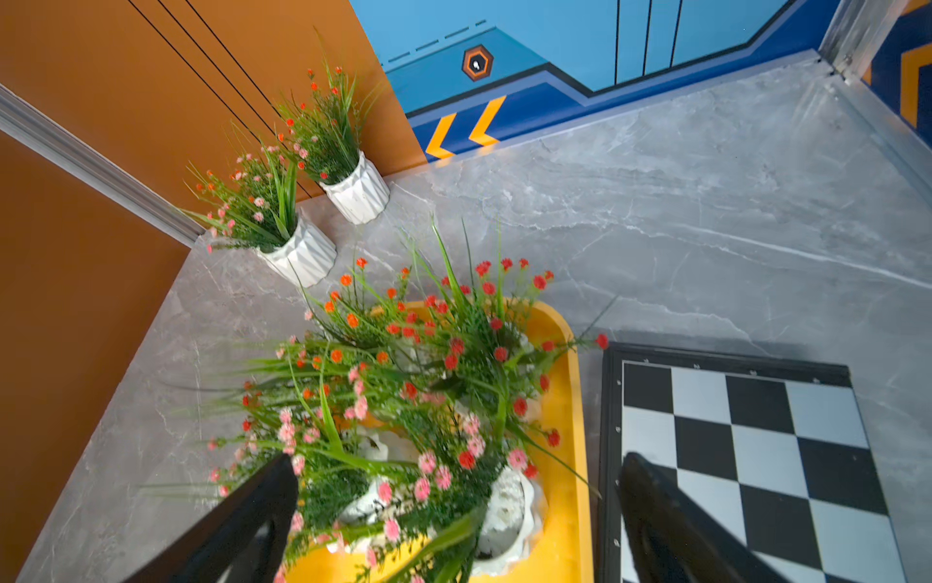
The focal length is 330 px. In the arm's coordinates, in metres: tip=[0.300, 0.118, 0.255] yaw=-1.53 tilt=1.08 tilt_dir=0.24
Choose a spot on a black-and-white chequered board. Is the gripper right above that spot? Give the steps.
Black-and-white chequered board: at (749, 430)
Where the gripper would land: (549, 498)
Gap right in the image ≈ 0.146 m
Gap up in the image ≈ 0.039 m
Image right, in the arm's axes = (cos(yaw), sin(yaw)) = (cos(-1.53), sin(-1.53)) = (0.041, -0.999)
Image up, in the arm's axes = (-sin(yaw), cos(yaw)) = (0.999, 0.041)
Move = gap right × image right + gap up × image up = 0.146 × (0.041, -0.999) + 0.039 × (0.999, 0.041) = (0.045, -0.144) m
Target = tip + move = (0.300, 0.118) + (0.045, -0.144) = (0.345, -0.026) m
Distance to move = √(0.045² + (-0.144)²) = 0.151 m
Lined up (within 0.02 m)? 0.151 ≥ 0.02, so no
